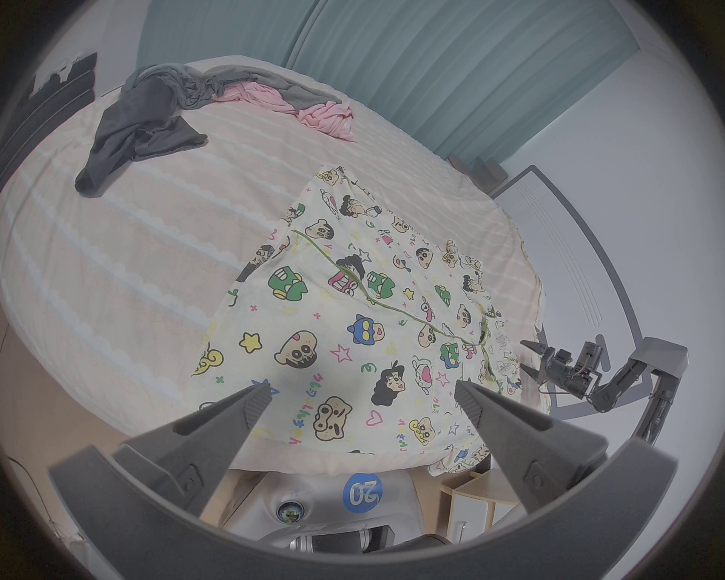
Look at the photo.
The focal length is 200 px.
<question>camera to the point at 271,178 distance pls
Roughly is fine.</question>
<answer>~11 inches</answer>
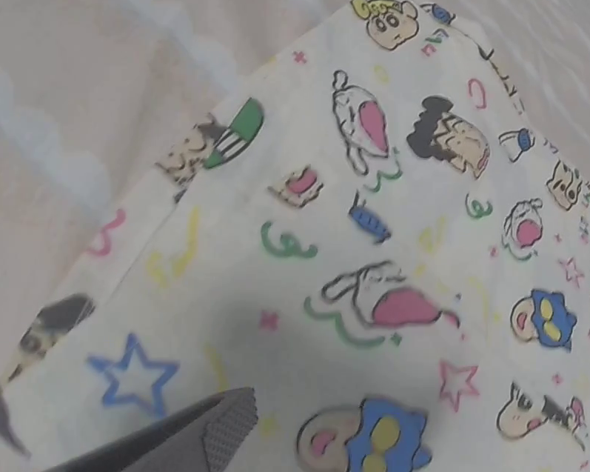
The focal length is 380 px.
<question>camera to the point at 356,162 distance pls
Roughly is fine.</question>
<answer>~7 inches</answer>
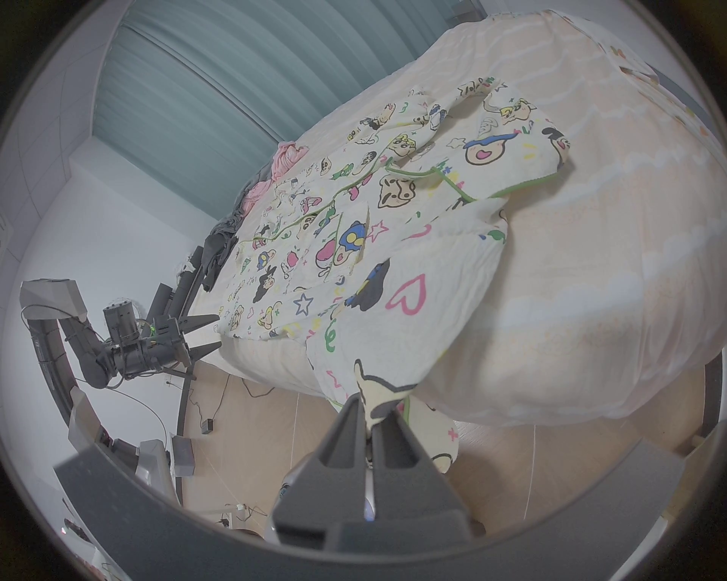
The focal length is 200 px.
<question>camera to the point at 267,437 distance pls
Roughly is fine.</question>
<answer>~29 inches</answer>
